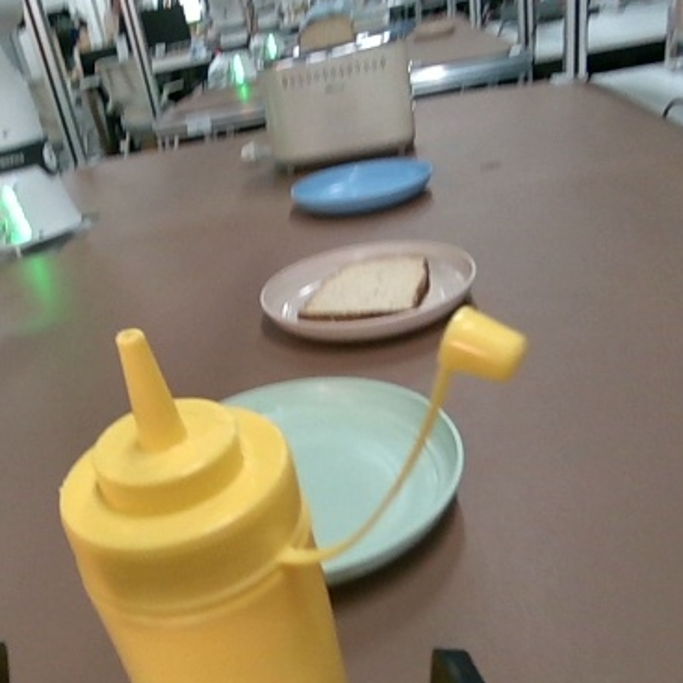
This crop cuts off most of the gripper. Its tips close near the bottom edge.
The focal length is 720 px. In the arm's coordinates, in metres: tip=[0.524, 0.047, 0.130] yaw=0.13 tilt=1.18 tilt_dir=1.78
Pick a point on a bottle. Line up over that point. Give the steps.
Bottle: at (184, 511)
Where the gripper would land: below the image
Offset right in the image ≈ -0.004 m
Offset up in the image ≈ 0.019 m
Image right, in the arm's axes = (cos(yaw), sin(yaw)) = (cos(0.13), sin(0.13)) = (0.992, 0.130)
Image up, in the arm's axes = (-sin(yaw), cos(yaw)) = (-0.130, 0.992)
Move = offset right · image right + offset up · image up = -0.004 · (0.992, 0.130) + 0.019 · (-0.130, 0.992) = (-0.006, 0.018) m
Goal = tip + move = (0.524, 0.047) + (-0.006, 0.018) = (0.518, 0.065) m
Distance to move = √((-0.006)² + 0.018²) = 0.019 m
Lined up before moving (within 0.02 m)? 0.019 < 0.02, so yes
